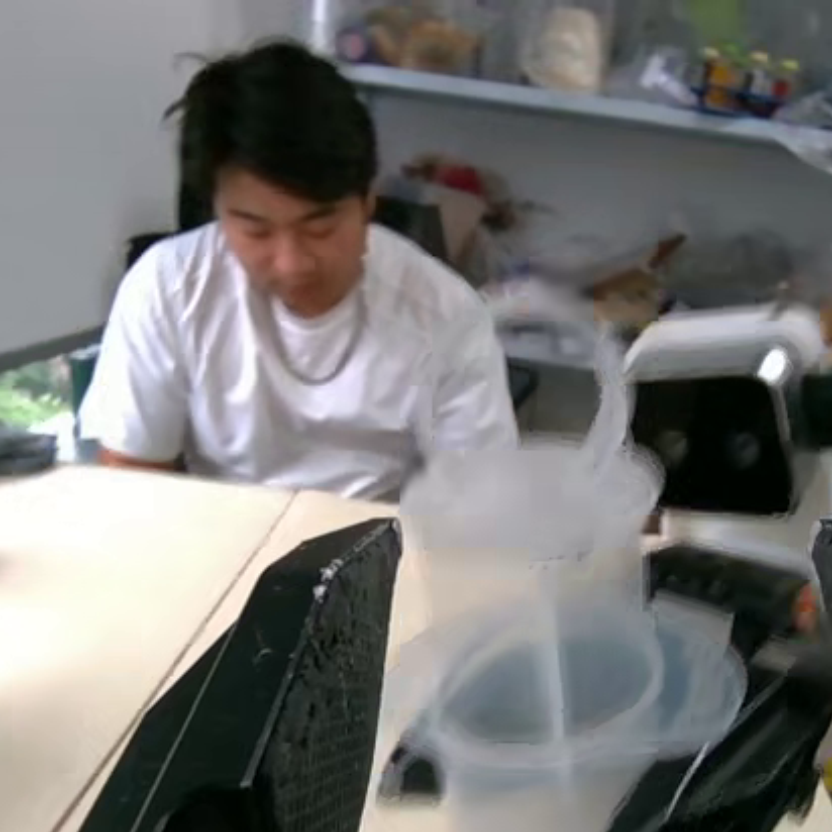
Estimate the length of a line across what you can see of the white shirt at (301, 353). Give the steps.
Real span: about 50.1 cm
Opposite edges: (107, 327), (505, 381)
Span in pixels = sqrt((505 - 107)^2 + (381 - 327)^2) = 402 px
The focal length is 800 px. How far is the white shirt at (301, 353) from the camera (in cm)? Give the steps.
Depth = focal length * real span / span in pixels = 800 * 50.1 / 402 = 99.7 cm
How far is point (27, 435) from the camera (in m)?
0.71
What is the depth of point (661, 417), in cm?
18.9
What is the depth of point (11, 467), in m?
0.68
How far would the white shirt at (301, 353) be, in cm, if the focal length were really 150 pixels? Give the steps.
Depth = focal length * real span / span in pixels = 150 * 50.1 / 402 = 18.7 cm
